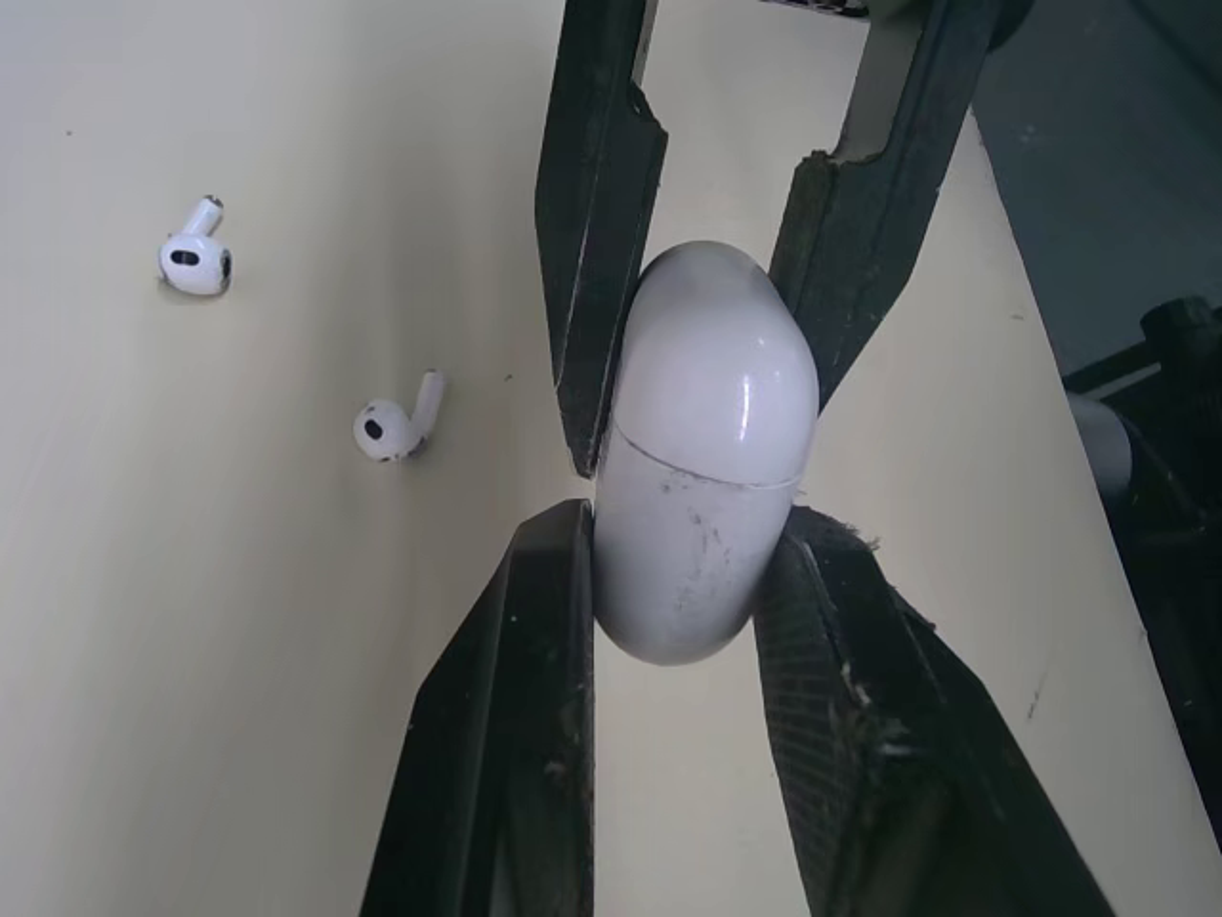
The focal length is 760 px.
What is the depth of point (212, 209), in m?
0.21
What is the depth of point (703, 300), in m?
0.08
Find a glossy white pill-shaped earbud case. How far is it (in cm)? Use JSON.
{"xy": [703, 447], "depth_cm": 7.2}
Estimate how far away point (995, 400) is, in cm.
23.4
